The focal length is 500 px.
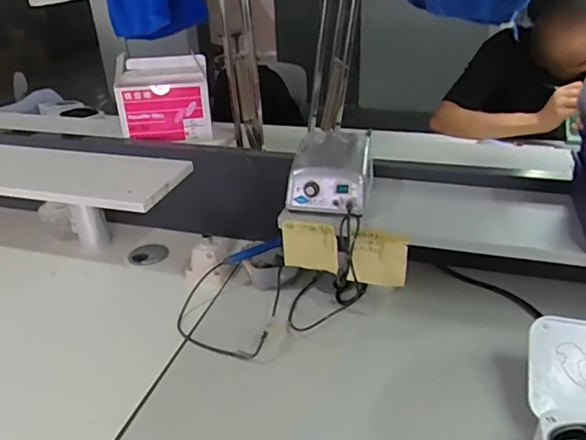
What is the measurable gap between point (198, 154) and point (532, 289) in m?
0.595

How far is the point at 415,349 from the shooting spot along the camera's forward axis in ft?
2.138

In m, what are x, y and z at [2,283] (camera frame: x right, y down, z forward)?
(-0.471, 0.103, 0.809)

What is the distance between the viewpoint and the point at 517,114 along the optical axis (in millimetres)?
1486

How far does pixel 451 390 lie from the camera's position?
1.940 feet

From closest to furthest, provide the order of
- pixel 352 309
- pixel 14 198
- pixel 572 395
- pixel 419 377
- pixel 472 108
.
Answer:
pixel 572 395, pixel 419 377, pixel 352 309, pixel 14 198, pixel 472 108

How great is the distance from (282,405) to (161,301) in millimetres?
253

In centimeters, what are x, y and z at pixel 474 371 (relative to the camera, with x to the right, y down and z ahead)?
(22.3, 18.6, 61.1)

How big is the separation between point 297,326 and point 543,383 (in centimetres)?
29.9

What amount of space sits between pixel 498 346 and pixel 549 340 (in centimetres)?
9.5

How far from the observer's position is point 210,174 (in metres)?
0.849

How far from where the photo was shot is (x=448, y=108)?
1.676 m

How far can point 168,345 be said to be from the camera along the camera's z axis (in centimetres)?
68.0

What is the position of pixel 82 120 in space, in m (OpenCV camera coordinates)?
(-0.512, -0.241, 1.211)

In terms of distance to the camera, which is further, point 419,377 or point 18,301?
point 18,301

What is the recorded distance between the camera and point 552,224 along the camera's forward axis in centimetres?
65.1

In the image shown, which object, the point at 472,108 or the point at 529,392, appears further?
the point at 472,108

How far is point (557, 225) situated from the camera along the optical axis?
0.648 m

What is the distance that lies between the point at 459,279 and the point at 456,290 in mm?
30

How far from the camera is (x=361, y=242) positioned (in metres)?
0.644

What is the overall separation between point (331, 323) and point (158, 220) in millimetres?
413

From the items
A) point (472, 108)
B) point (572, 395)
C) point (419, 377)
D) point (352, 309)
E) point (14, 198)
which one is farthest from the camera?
point (472, 108)

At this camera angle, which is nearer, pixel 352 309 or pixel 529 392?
pixel 529 392
